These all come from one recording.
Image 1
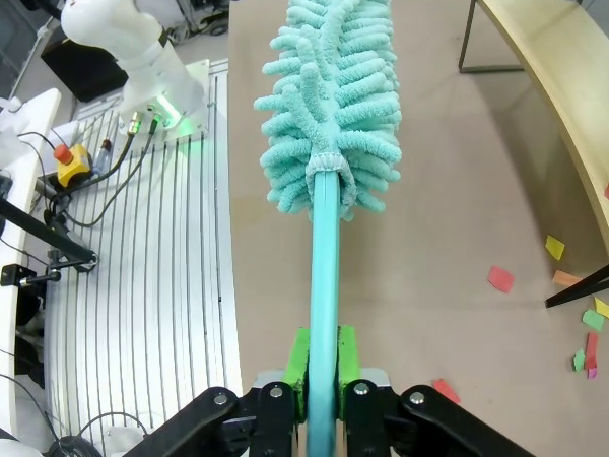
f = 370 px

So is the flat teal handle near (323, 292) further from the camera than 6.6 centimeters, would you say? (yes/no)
yes
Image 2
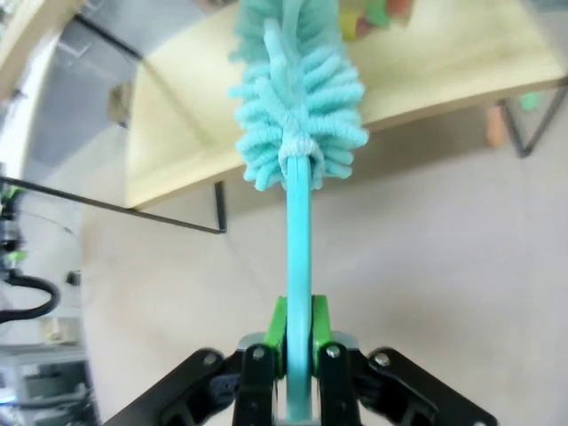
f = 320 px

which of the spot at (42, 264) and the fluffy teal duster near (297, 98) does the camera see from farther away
spot at (42, 264)
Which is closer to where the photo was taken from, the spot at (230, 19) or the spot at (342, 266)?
spot at (230, 19)
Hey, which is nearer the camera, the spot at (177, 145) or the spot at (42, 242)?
spot at (177, 145)
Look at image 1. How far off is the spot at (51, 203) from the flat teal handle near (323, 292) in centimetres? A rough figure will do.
87
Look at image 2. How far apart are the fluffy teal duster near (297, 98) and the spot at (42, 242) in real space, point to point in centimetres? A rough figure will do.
306
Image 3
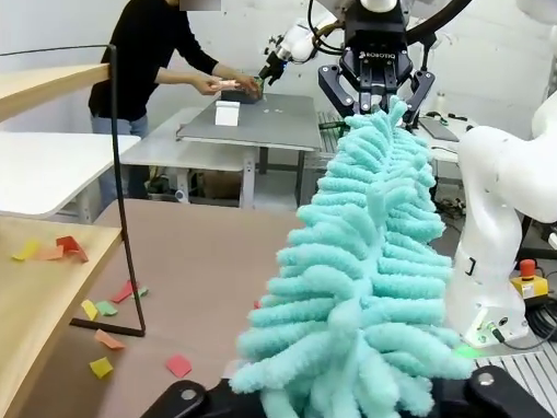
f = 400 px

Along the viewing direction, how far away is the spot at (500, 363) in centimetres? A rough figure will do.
62
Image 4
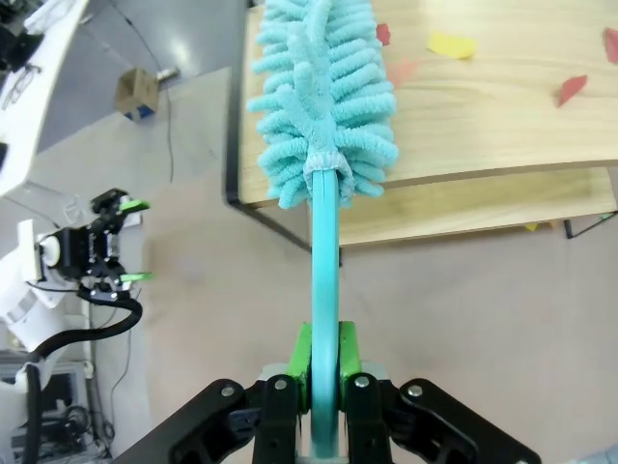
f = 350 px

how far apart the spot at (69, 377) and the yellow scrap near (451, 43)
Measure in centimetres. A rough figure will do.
210
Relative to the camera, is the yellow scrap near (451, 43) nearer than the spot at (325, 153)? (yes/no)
no
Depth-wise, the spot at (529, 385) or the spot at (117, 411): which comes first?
spot at (529, 385)
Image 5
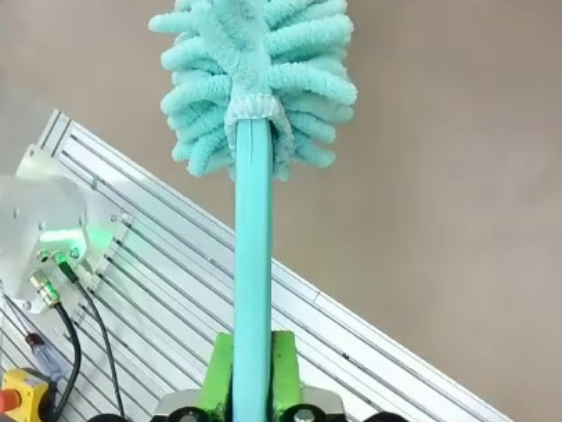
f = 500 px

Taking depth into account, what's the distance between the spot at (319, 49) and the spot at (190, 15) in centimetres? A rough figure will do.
4
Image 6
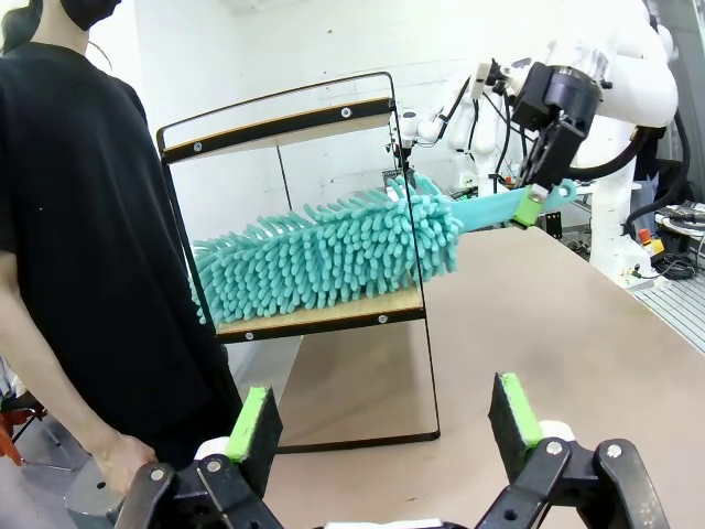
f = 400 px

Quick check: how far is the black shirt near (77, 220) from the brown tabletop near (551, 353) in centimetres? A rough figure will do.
65
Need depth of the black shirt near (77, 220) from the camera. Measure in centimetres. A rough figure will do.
41
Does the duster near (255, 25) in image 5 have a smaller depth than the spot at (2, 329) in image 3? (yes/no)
yes
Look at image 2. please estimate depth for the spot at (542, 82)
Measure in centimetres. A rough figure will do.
15
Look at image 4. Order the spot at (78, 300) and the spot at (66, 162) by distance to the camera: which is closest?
spot at (78, 300)
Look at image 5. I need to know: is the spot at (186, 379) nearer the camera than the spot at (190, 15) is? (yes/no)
no
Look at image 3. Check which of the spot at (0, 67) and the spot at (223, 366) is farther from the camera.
spot at (0, 67)
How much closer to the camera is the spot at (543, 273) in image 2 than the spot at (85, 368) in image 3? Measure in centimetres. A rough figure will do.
17
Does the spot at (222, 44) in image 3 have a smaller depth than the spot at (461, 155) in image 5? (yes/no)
no
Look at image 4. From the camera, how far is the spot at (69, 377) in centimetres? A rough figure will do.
149
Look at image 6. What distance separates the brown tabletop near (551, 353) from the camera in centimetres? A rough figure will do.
50
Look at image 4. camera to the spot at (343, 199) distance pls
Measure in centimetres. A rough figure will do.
15
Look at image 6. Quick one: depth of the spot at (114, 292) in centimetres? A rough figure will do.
46
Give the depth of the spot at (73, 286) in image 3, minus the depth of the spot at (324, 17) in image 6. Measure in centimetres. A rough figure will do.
-261
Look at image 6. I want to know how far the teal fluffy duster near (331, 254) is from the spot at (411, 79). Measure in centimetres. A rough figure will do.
324
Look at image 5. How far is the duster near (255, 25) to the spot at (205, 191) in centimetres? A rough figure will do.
38
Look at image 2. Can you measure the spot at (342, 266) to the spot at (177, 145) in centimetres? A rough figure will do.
22
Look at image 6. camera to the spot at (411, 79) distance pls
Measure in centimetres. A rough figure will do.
313
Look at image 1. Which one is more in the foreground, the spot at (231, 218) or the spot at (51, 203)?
spot at (231, 218)
